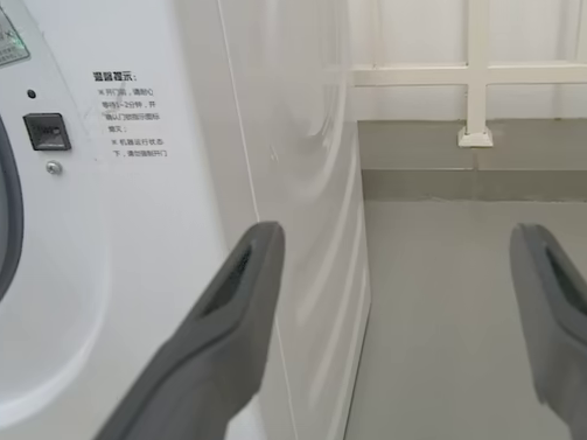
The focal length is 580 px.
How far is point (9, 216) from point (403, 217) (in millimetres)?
893

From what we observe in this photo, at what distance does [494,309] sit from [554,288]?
2.830ft

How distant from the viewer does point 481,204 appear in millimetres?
1185

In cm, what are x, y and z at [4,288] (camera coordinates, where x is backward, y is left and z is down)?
(-43.6, 20.2, 4.8)

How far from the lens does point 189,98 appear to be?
0.992 feet

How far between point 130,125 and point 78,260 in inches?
4.92

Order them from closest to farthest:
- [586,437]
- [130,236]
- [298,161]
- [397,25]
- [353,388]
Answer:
1. [586,437]
2. [130,236]
3. [298,161]
4. [353,388]
5. [397,25]

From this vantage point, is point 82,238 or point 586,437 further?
point 82,238

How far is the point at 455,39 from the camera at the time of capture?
1.25 meters

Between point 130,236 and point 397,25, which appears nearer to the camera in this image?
point 130,236

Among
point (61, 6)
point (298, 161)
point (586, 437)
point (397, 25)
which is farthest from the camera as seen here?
point (397, 25)

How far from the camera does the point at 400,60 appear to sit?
1316 millimetres

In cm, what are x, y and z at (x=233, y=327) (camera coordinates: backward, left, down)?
(-8.6, 0.9, 1.5)

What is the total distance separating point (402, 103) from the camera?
54.82 inches

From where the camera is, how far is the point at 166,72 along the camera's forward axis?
29.6 centimetres

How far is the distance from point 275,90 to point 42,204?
173 millimetres

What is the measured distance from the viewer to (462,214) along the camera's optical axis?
1162 mm

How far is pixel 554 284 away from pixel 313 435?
0.51 meters

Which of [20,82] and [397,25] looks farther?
[397,25]

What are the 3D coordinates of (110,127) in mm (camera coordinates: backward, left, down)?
(-318, 97, -50)

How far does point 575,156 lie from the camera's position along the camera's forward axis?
3.751 ft

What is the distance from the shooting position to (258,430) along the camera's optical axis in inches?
16.38
